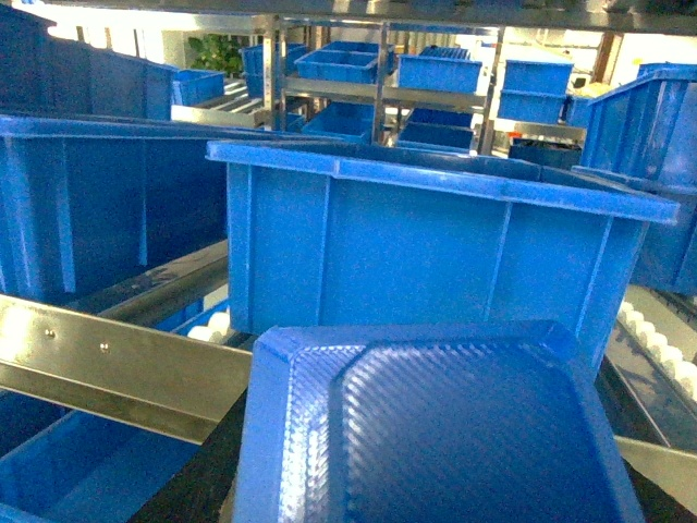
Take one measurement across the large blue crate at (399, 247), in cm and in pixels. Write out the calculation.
Actual size ≈ 30.6 cm
Edge pixels: (229, 230), (630, 271)
Size in pixels = √((630 − 229)² + (271 − 230)²) = 403 px
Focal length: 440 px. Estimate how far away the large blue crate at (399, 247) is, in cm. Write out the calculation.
Distance from the camera = focal length × actual size ÷ size in pixels = 440 × 30.6 ÷ 403 = 33.4 cm
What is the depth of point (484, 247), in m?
0.32
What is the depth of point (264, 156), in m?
0.32
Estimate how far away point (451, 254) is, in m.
0.33
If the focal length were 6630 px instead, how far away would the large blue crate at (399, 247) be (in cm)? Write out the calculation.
Distance from the camera = focal length × actual size ÷ size in pixels = 6630 × 30.6 ÷ 403 = 503.4 cm
